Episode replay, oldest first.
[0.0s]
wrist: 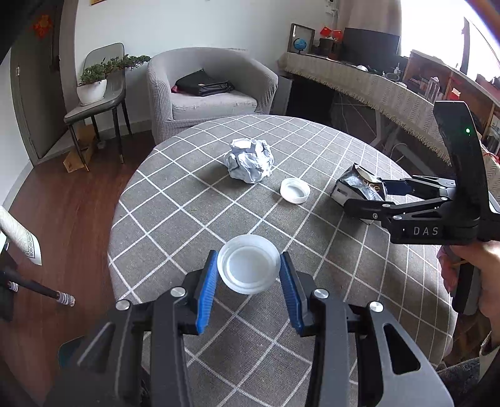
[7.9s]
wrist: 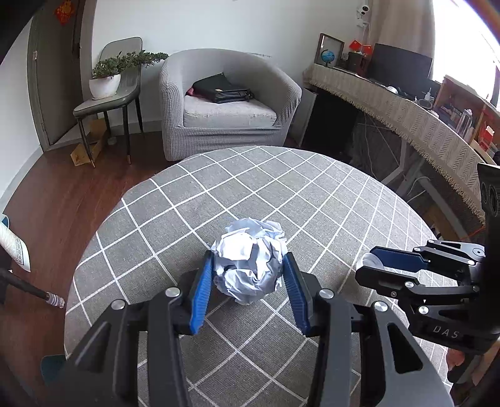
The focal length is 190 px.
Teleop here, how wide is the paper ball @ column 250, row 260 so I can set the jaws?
Approx. 4.1 centimeters.
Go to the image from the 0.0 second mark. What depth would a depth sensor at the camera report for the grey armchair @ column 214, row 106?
Approx. 88.3 centimeters.
